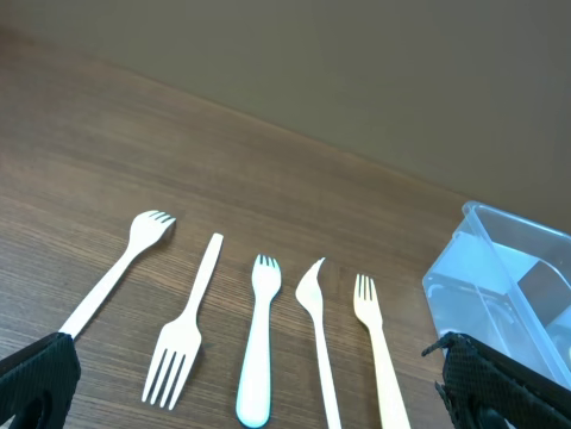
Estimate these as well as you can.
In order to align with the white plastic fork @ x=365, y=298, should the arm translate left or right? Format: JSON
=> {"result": "right"}
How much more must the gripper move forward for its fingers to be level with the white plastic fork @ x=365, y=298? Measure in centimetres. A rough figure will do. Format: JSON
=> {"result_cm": 22}
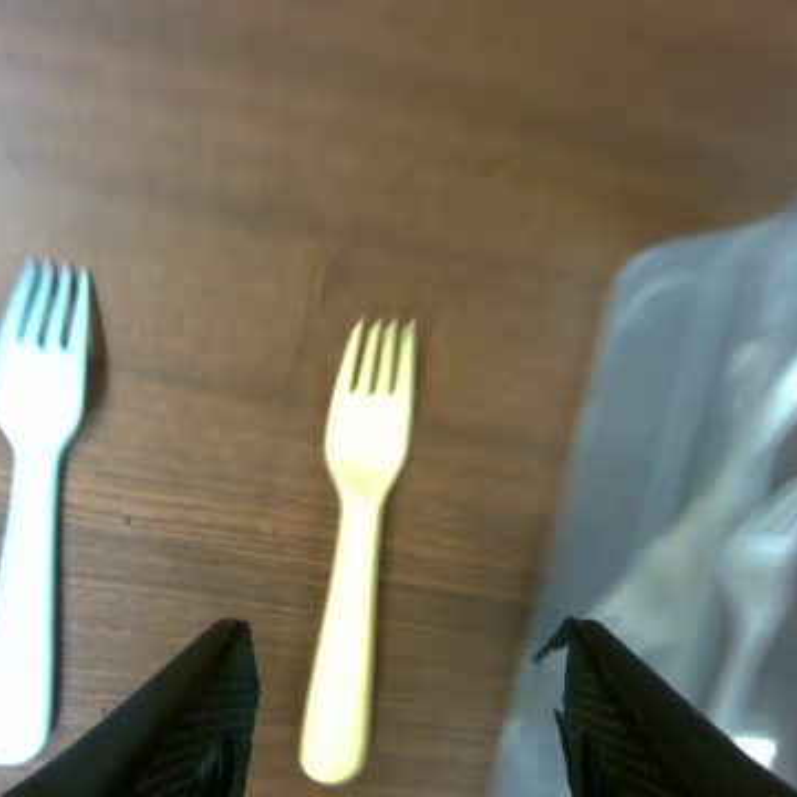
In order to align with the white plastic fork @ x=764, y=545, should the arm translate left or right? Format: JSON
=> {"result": "right"}
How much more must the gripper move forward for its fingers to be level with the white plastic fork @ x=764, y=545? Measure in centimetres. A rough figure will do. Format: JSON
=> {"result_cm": 14}
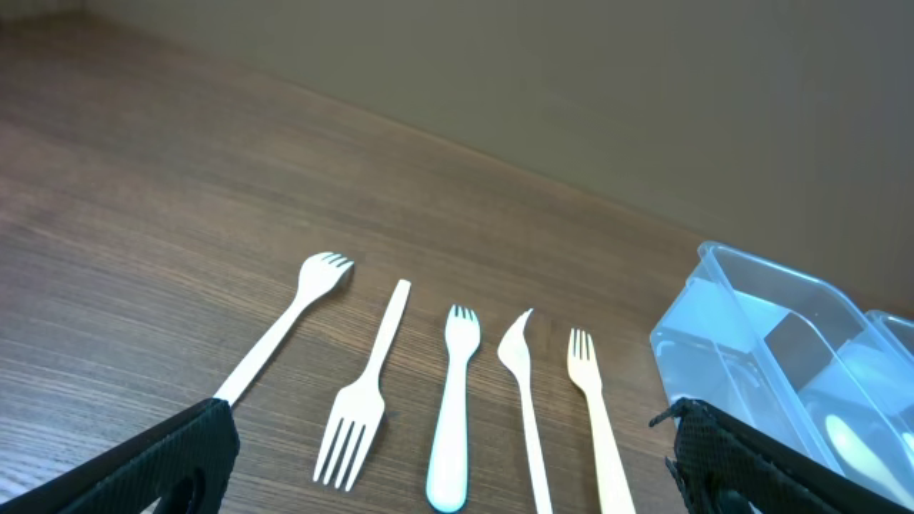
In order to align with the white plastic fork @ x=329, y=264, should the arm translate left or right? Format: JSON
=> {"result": "left"}
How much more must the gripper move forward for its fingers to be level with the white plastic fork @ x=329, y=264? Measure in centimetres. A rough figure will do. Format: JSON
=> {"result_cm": 23}
